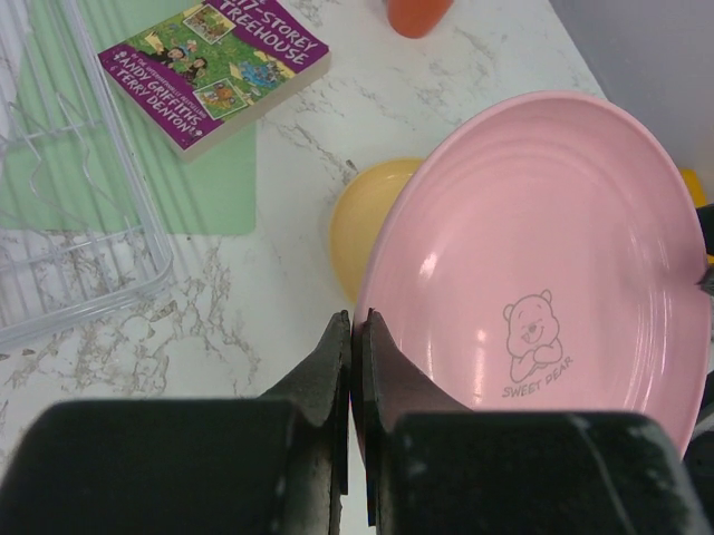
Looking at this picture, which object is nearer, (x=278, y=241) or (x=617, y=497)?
(x=617, y=497)

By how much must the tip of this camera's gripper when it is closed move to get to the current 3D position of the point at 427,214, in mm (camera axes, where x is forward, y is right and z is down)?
(9, 25, -38)

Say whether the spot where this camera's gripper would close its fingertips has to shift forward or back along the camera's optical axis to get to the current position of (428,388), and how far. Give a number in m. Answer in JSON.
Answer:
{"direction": "back", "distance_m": 0.065}

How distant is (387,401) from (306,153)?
420 mm

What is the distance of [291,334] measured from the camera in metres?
0.408

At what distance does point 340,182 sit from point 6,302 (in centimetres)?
31.5

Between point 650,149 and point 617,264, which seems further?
point 617,264

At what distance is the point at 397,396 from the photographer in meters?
0.079

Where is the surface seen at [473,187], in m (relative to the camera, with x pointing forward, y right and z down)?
(0.169, 0.043, -0.031)

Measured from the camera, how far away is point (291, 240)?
43.3 cm

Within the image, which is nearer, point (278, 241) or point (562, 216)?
point (562, 216)

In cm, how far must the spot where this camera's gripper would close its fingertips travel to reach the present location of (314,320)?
27.3

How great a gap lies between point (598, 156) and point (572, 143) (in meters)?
0.016

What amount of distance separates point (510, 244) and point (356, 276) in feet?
0.843

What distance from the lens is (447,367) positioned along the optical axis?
0.561 feet

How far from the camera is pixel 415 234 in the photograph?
0.156 metres

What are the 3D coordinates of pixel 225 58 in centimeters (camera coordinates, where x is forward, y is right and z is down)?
(44.2, -14.0, -21.4)

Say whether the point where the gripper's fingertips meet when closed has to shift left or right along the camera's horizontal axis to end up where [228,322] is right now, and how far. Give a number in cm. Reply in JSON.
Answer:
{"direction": "left", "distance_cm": 12.1}

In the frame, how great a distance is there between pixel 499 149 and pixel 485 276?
0.166 feet

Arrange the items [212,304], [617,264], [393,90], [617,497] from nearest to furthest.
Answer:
[617,497]
[617,264]
[212,304]
[393,90]

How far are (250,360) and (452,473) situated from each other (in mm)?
382

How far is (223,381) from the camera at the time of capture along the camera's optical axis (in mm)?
381

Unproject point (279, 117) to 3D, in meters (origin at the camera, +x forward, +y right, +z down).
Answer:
(0.469, -0.090, -0.162)

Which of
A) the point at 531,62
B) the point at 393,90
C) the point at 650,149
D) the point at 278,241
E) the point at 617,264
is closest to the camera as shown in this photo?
the point at 650,149

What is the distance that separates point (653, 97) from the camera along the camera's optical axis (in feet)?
2.041

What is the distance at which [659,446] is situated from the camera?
0.033 metres

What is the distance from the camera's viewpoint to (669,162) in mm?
192
